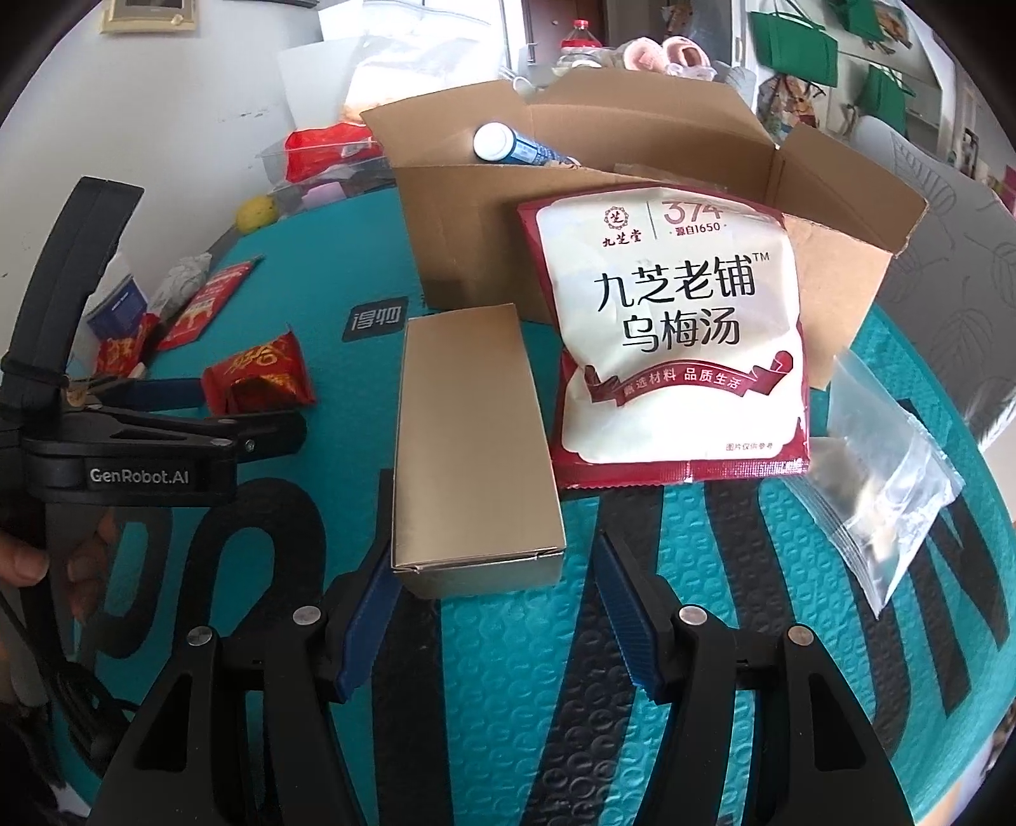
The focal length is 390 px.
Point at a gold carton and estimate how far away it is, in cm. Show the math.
Location: (474, 445)
Opposite edges: (395, 461), (547, 444)
Apparent size = √((547 - 395)² + (461 - 444)²) = 153 px
Physical size ≈ 4.5 cm
Depth = focal length × physical size / apparent size = 390 × 4.5 / 153 = 11.5 cm
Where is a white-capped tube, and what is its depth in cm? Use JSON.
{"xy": [508, 147], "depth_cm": 20.2}
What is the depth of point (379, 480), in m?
0.152
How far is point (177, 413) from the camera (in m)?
0.191
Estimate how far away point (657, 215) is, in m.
0.103
